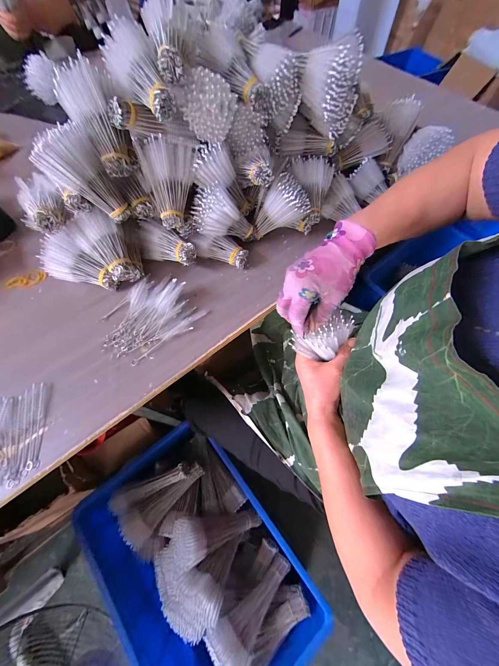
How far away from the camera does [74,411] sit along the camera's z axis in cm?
34.8

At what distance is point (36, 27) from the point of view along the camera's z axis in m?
0.729

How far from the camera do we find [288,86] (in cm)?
38.3

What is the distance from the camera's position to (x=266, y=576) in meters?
0.630

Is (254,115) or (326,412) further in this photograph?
(254,115)

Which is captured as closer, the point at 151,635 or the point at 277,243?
the point at 277,243

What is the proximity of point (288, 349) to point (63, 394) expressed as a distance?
1.335 ft

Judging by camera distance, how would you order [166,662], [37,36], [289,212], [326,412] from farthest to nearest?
[37,36]
[166,662]
[289,212]
[326,412]

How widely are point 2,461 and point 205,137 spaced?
0.534 metres

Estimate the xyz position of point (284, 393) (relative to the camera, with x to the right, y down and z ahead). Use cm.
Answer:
(7.0, 12.2, 49.1)

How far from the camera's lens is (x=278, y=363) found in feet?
1.809

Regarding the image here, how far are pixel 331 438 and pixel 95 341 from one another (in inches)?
15.08

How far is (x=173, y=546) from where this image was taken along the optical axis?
1.972ft

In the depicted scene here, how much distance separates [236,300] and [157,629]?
2.841ft

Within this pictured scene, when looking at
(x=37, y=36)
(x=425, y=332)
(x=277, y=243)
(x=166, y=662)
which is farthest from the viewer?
(x=37, y=36)

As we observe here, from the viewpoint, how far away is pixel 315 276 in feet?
0.906

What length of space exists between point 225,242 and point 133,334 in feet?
0.743

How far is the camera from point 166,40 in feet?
1.056

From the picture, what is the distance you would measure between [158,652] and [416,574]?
77.7 centimetres

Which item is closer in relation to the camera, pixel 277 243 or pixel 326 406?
pixel 326 406

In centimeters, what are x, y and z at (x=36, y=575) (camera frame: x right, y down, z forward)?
(-58.8, 66.9, 67.0)

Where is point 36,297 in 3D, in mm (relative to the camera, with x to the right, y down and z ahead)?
(-375, -63, 427)

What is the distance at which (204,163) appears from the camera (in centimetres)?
36.9
